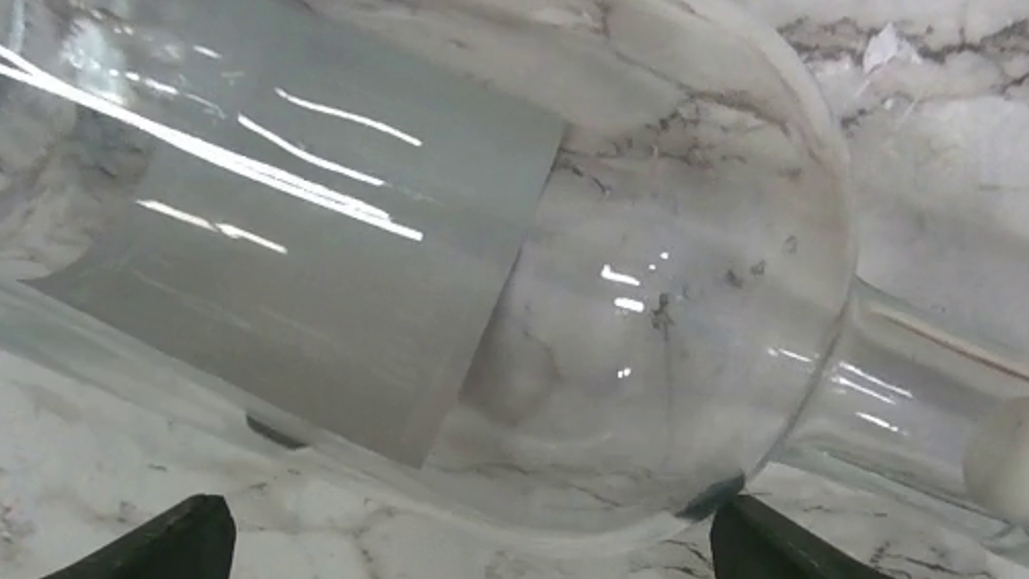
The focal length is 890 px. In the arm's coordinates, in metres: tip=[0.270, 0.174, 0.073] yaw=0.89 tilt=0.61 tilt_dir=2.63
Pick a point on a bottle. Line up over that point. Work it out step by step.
Bottle: pixel (370, 177)
Going straight down, the gripper lands at: (514, 414)
Offset right in the picture ~ -0.017 m
Offset up in the picture ~ 0.054 m
Picture right, in the arm's axes = (cos(yaw), sin(yaw)) = (cos(0.89), sin(0.89)) = (0.629, 0.777)
Picture up, in the arm's axes = (-sin(yaw), cos(yaw)) = (-0.777, 0.629)
Move = offset right * picture right + offset up * picture up = -0.017 * (0.629, 0.777) + 0.054 * (-0.777, 0.629) = (-0.053, 0.021) m
Target = tip + move = (0.270, 0.174) + (-0.053, 0.021) = (0.217, 0.195) m
Distance to move = sqrt((-0.053)**2 + 0.021**2) = 0.057 m
Lined up to begin with (within 0.02 m)? 0.057 >= 0.02, so no
